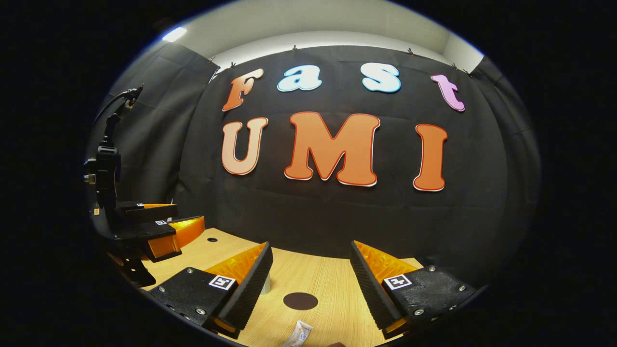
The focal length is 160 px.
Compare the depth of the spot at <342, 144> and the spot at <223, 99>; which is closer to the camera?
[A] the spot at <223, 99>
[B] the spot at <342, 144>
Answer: [B] the spot at <342, 144>
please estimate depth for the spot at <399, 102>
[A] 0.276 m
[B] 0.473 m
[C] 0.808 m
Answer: [B] 0.473 m
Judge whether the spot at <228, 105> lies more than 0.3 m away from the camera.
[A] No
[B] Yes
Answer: [B] Yes
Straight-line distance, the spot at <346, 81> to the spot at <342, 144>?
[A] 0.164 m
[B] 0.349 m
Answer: [B] 0.349 m
